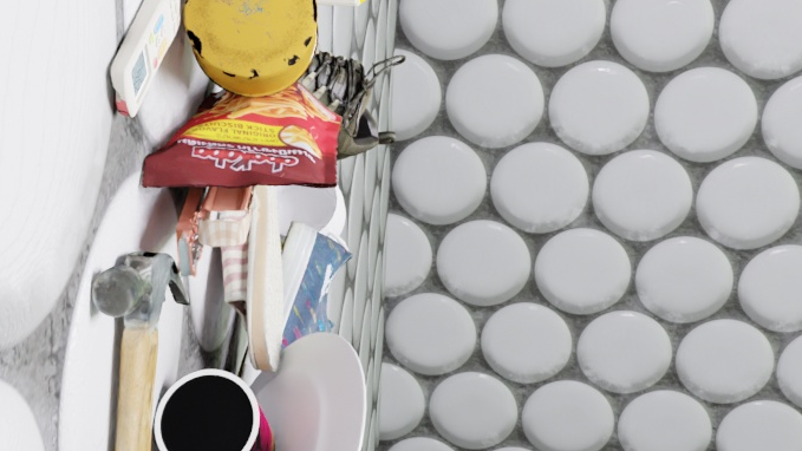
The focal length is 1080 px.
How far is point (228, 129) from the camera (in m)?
0.814
